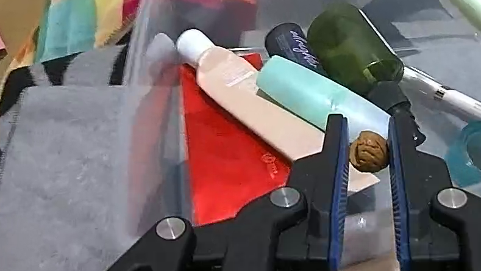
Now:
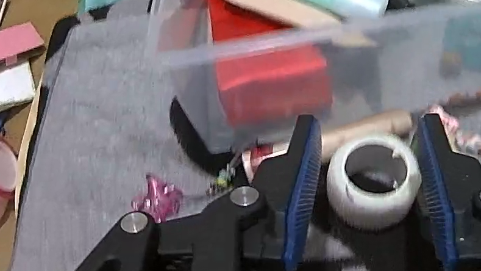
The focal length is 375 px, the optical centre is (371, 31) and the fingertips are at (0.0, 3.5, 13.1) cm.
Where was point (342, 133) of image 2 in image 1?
out of view
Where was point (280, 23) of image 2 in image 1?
[263, 141]
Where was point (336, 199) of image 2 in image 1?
out of view
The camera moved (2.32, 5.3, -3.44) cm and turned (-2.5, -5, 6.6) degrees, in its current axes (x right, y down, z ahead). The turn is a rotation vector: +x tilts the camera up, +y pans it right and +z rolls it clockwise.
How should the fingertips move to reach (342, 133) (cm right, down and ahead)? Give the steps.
Same point in image 1: out of view, so can't triangulate
Depth by eye ≈ 17.0 cm
Right of the camera ≈ -1.3 cm
Down from the camera ≈ 4.8 cm
From the fingertips = (right, down, depth) − fingertips = (-1.3, 4.8, 17.0) − (0.0, 3.5, 13.1) = (-1.3, 1.3, 3.9) cm
Between the fingers? no
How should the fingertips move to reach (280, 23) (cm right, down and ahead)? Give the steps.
Same point in image 1: (263, 141)
Lens distortion: small
Corrected for the turn = (263, 141) rotated by (2.5, 5, -6.6) degrees = (311, 131)
Parallax in y = 131 − 23 = 108 px
Pixels from centre = 131 − 31 = 100 px
Depth = (focal length × move down − pixels from centre × move ahead) / parallax = (375 × 5.3 − 100 × (-3.44)) / 108 = (1987.5 − (-344)) / 108 = 2331.5 / 108 = 21.6 cm
Right of the camera = (x − centre x) × depth / focal length = (280 − 371) × 21.6 / 375 = -5.2 cm
Down from the camera = (y − centre y) × depth / focal length = (23 − 31) × 21.6 / 375 = -0.5 cm
From the fingertips = (right, down, depth) − fingertips = (-5.2, -0.5, 21.6) − (0.0, 3.5, 13.1) = (-5.2, -4.0, 8.5) cm
Between the fingers? no
